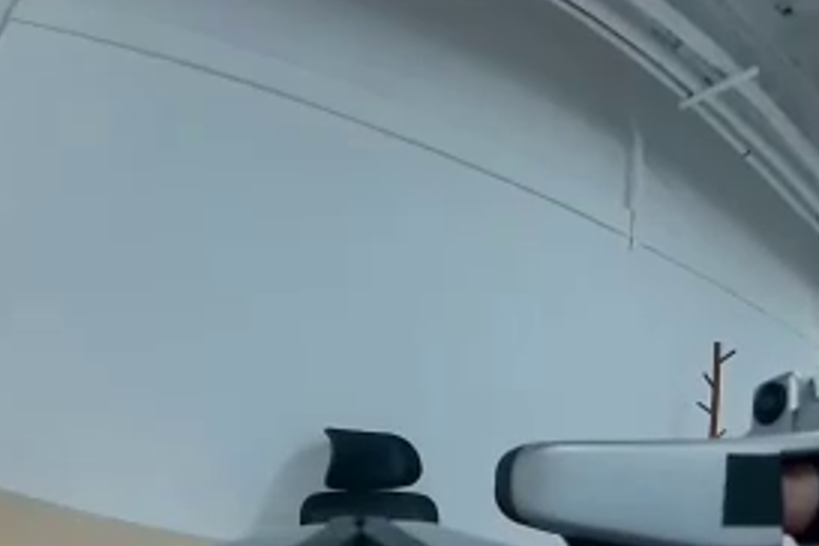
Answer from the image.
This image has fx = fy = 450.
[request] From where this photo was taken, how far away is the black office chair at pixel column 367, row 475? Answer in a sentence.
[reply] The camera sees the black office chair at pixel column 367, row 475 at a depth of 114.9 cm.
